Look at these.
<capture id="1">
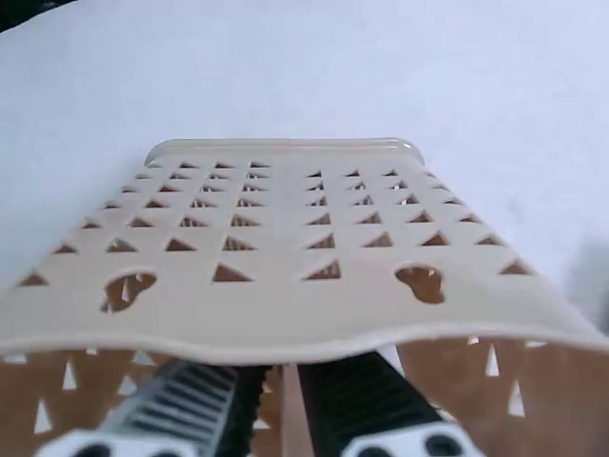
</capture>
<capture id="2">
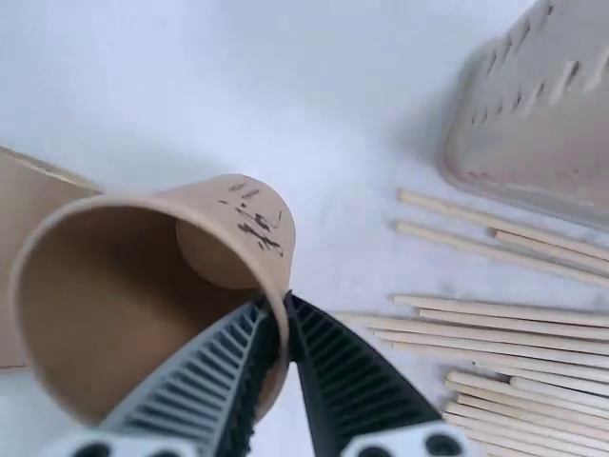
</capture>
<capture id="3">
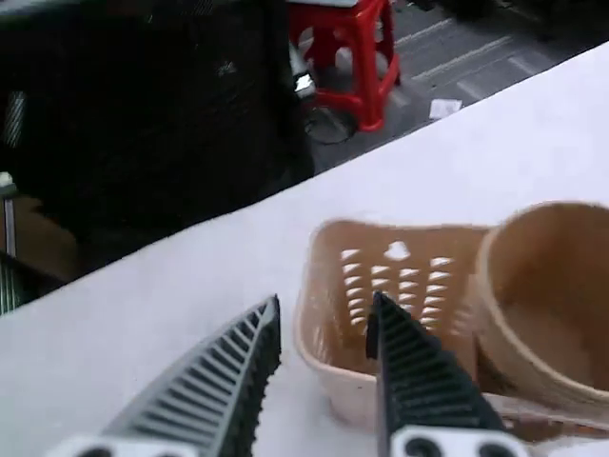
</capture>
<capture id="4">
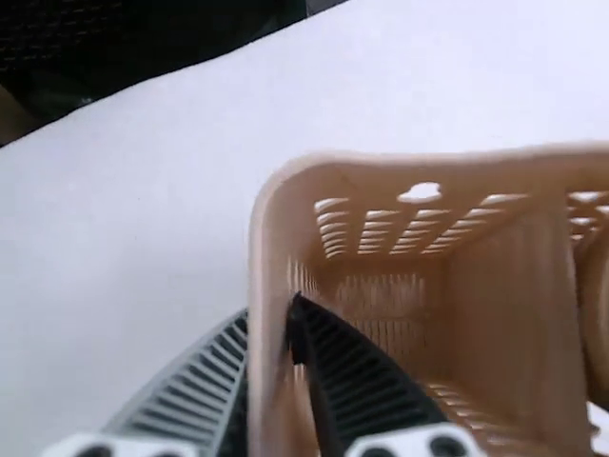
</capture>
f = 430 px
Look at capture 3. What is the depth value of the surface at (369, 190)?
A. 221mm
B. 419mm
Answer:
B
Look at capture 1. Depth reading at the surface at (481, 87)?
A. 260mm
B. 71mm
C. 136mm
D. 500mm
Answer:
A
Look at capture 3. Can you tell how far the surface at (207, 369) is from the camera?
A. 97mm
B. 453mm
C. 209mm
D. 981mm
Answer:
A
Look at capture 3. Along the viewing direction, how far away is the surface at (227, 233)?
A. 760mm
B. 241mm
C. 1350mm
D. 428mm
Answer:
D
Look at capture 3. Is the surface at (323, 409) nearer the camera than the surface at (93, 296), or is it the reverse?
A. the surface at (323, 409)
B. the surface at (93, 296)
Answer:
A
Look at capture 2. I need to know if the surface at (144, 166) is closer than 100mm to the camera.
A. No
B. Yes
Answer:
A
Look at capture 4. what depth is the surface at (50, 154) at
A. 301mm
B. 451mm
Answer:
A
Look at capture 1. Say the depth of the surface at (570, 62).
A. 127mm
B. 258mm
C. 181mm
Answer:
B
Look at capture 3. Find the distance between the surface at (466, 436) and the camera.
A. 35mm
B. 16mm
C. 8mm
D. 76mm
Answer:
D
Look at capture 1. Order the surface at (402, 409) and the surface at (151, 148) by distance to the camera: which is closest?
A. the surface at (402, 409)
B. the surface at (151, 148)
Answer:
A
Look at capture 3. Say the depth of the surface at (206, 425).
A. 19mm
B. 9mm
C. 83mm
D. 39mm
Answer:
C
